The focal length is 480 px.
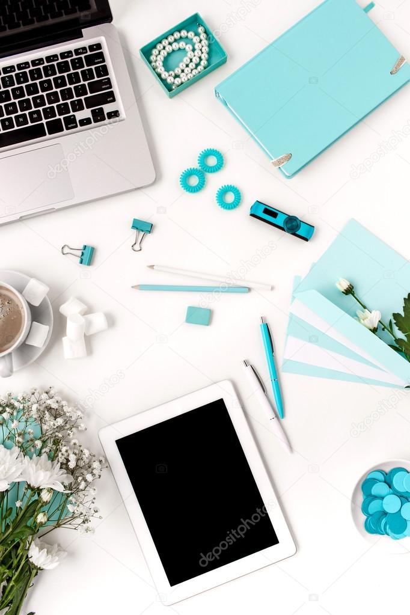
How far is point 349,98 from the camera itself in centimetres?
93

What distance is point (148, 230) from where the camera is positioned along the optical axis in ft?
3.12

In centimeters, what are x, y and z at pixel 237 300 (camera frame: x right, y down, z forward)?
(6, -1, 96)

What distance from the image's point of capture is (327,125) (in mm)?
928

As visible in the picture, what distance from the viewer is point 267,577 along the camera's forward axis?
3.07 ft

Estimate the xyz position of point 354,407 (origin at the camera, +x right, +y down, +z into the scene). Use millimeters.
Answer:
(293, 197, 946)

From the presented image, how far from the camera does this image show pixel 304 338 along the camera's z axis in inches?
37.5

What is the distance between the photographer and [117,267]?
0.96m

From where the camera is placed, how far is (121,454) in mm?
924

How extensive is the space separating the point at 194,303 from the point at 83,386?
10.8 inches

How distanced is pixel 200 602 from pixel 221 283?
2.03 ft

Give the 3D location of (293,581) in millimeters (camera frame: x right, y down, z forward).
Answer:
(171, 529, 932)

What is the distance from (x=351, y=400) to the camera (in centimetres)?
95

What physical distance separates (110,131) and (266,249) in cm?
38

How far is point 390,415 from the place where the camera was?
947mm

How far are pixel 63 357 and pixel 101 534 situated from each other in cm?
35

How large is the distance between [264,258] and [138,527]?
57 centimetres

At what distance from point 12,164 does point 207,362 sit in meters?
0.53
